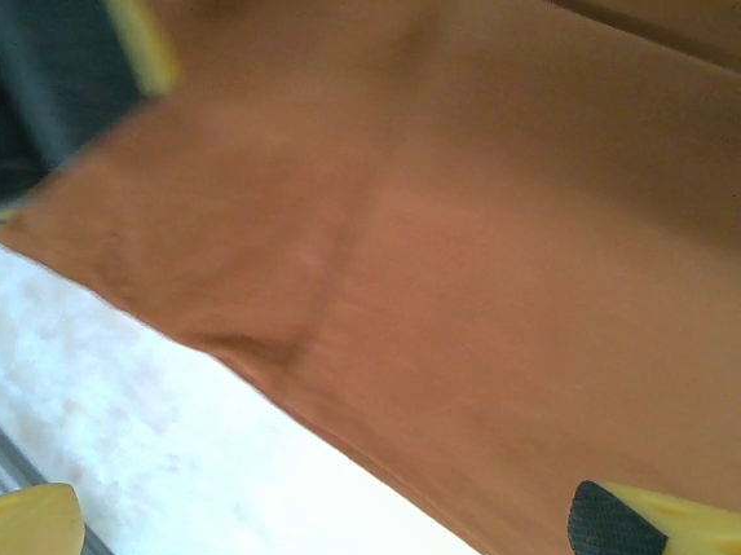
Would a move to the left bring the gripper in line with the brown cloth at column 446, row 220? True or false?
False.
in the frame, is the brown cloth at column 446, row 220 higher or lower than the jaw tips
Higher.
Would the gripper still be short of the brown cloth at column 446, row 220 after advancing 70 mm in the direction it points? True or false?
True.
